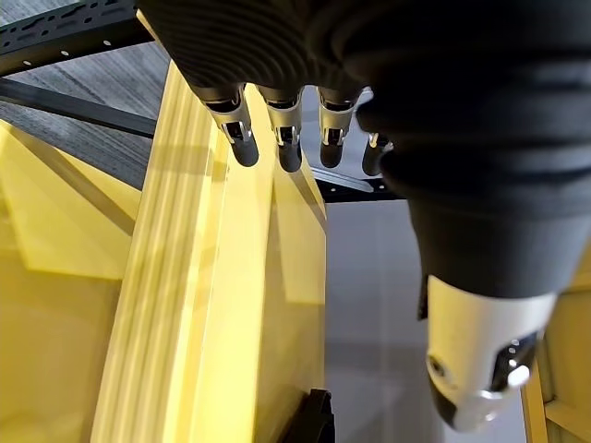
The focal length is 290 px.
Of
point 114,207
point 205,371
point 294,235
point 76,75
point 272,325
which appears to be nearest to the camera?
point 205,371

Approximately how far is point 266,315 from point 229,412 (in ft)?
0.29

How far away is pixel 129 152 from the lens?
0.74 metres

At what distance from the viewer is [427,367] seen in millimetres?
662

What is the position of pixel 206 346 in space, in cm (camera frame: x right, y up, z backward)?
(-5.9, -6.8, -17.9)

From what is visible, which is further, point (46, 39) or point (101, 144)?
point (101, 144)

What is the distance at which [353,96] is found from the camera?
0.13 metres

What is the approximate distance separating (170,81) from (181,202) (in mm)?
107

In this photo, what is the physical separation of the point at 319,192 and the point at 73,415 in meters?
0.56

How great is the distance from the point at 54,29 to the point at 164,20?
1.179ft

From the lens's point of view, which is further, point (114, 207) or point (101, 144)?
point (101, 144)

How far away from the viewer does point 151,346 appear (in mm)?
171

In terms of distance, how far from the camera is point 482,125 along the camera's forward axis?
4.5 cm

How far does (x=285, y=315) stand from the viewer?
1.086ft

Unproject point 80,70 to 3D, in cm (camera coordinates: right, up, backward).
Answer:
(-49.7, 37.8, -64.9)

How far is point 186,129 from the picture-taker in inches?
8.27

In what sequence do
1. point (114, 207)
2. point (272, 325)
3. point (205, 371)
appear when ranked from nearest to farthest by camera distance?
point (205, 371), point (272, 325), point (114, 207)

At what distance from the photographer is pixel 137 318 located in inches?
7.02

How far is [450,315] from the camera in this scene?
63 mm

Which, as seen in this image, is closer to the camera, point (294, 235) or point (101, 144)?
point (294, 235)

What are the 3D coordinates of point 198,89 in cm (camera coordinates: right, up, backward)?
(-3.7, 5.3, -10.2)

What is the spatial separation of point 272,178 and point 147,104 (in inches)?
27.24

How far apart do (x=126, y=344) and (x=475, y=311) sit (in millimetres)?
191
